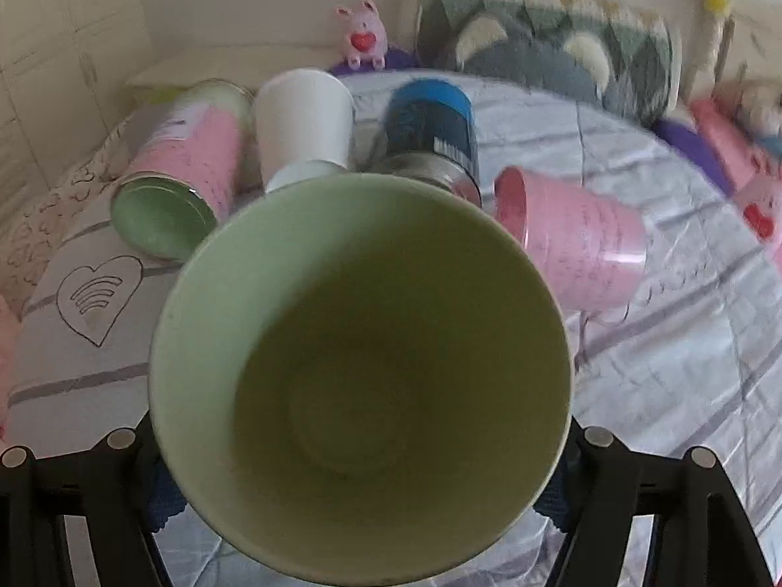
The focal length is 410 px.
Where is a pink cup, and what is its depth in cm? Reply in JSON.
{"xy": [586, 242], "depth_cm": 15.3}
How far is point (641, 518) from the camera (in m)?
0.103
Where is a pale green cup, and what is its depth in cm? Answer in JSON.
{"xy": [358, 385], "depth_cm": 13.0}
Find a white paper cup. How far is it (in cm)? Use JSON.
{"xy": [303, 111], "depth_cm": 22.7}
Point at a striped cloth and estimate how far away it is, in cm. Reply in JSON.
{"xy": [662, 400], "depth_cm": 13.9}
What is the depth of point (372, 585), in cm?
5.1
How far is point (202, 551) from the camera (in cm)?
11.1
